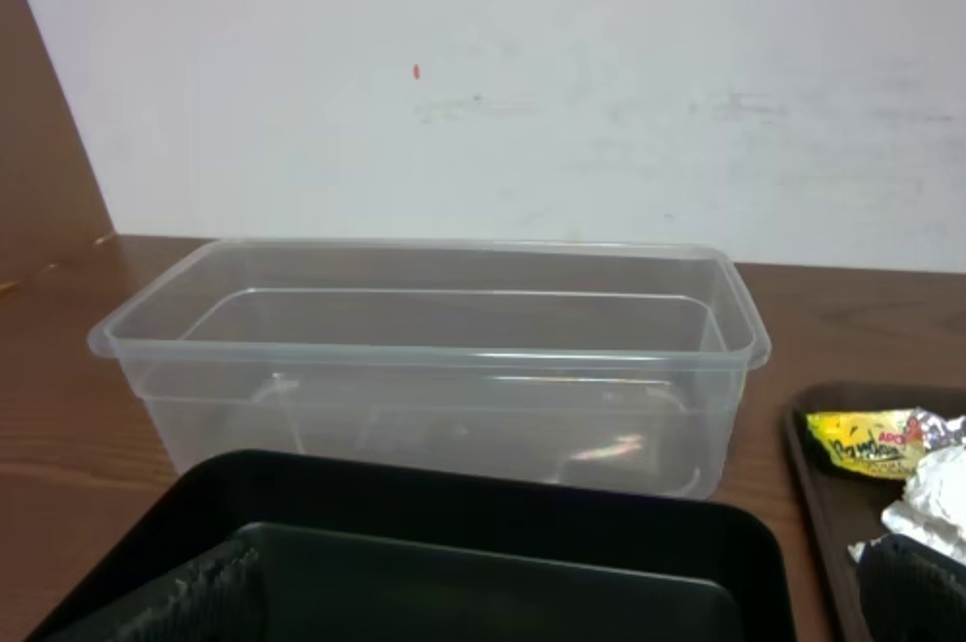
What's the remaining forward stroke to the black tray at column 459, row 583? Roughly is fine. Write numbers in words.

fourteen centimetres

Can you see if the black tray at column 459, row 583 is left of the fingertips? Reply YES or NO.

YES

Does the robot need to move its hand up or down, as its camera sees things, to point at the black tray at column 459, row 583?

down

